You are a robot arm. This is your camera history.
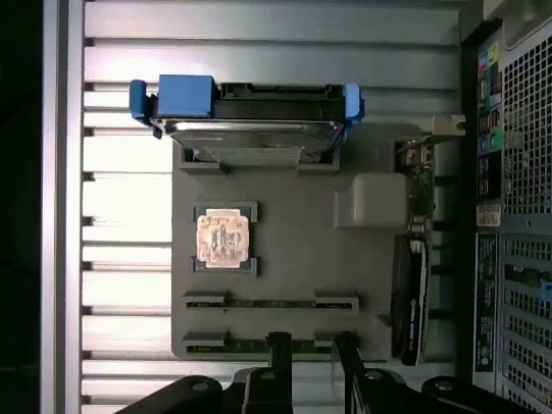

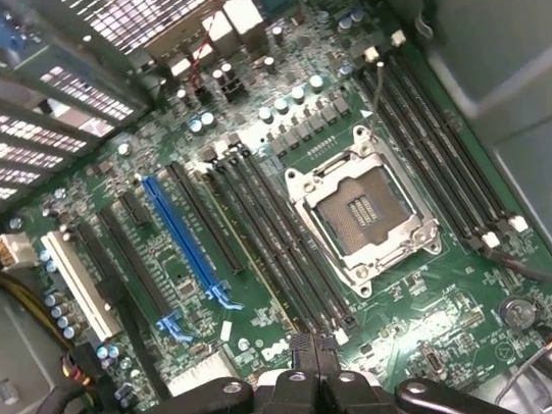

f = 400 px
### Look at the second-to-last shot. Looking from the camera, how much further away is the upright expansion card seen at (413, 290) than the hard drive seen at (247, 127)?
0.07 metres

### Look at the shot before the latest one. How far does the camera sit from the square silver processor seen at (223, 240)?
0.34 metres

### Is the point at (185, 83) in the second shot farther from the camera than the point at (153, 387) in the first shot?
nope

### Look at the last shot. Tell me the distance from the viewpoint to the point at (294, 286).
0.28 metres

